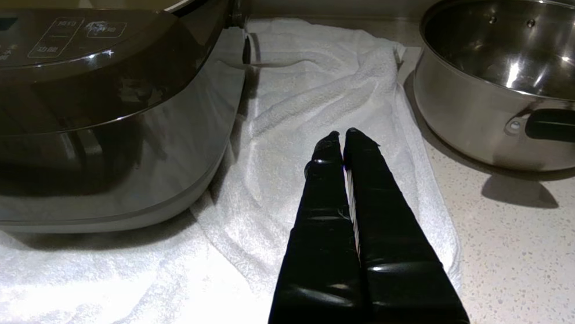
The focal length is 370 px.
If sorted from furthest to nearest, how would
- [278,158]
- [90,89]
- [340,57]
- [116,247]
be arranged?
1. [340,57]
2. [278,158]
3. [116,247]
4. [90,89]

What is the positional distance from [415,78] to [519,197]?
0.178 meters

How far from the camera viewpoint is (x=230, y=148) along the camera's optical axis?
427 millimetres

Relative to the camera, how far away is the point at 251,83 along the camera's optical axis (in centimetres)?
51.8

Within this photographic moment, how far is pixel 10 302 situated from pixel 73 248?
0.193 ft

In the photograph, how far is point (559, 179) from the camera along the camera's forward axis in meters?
0.389

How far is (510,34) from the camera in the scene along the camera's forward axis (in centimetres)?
47.7

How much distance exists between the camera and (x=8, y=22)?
0.837 ft

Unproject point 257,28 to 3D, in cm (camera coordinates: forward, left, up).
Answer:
(60.2, 4.7, 21.3)

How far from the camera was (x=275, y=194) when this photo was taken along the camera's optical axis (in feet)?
1.269

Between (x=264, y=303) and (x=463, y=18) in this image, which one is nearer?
(x=264, y=303)

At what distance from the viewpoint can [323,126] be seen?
1.489 feet

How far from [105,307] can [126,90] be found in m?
0.188

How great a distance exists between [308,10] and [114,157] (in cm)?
46.7

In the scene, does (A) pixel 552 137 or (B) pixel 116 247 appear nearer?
(A) pixel 552 137

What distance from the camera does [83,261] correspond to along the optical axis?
0.350m

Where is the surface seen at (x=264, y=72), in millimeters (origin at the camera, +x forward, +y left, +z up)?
(534, 31, 127)

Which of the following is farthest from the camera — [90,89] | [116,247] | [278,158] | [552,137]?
[278,158]

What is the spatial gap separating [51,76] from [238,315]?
21.4 cm

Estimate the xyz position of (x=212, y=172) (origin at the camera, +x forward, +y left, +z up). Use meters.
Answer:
(0.342, 0.066, -0.009)

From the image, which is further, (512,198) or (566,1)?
(566,1)

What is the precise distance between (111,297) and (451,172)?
35.3 centimetres

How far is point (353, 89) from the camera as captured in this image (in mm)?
499
